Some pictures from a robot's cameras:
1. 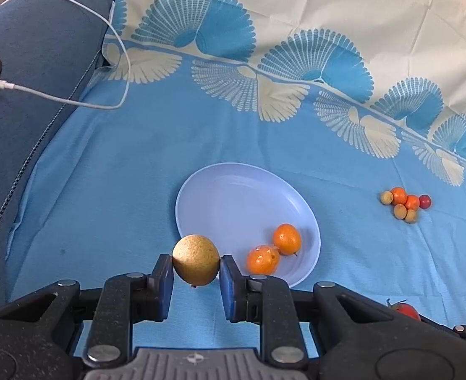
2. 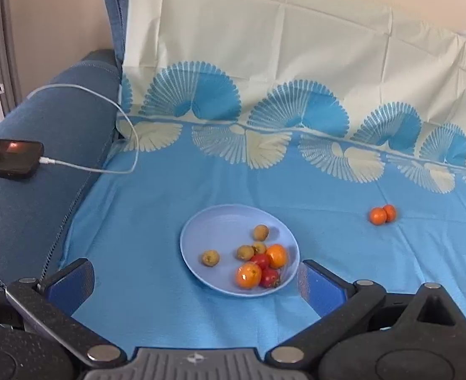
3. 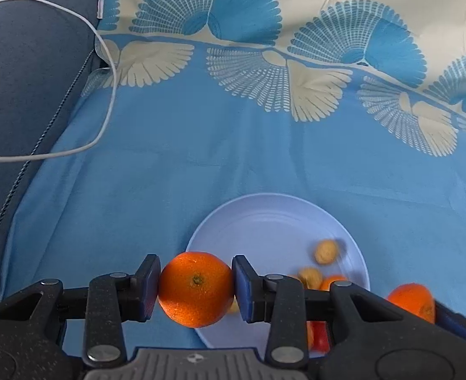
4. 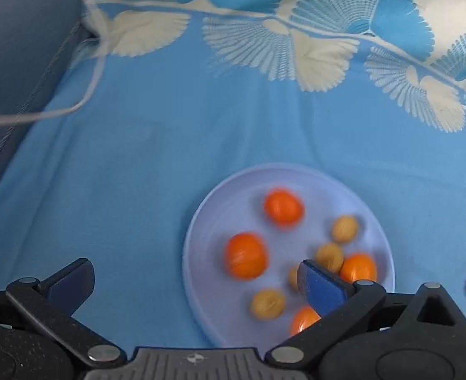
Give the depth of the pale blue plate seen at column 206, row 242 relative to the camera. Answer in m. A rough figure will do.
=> Approximately 0.25m.
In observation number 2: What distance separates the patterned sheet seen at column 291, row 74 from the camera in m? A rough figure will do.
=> About 0.75m from the camera.
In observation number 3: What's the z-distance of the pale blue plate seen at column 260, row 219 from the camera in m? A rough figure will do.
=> Roughly 0.33m from the viewpoint.
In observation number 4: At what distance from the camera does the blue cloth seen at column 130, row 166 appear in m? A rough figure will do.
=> Somewhere near 0.29m.
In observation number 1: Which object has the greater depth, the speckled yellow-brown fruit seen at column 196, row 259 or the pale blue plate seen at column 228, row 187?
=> The pale blue plate, I'd say.
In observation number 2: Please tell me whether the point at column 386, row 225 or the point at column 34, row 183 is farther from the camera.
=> My answer is the point at column 386, row 225.
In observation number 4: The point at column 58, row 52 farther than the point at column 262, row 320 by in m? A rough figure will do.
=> 0.09m behind.
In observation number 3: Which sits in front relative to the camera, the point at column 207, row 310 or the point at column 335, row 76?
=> The point at column 207, row 310 is closest.
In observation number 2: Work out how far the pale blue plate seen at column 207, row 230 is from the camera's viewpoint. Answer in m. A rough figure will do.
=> The camera is 0.52m from the pale blue plate seen at column 207, row 230.
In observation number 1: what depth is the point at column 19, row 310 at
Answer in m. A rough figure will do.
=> 0.07m, roughly.
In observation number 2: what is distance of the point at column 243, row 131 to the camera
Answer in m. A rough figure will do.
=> The point at column 243, row 131 sits about 0.78m away.
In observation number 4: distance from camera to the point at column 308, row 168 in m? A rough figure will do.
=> About 0.33m.
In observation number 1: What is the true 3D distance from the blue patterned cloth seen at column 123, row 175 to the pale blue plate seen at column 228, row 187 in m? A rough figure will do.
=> 0.14m
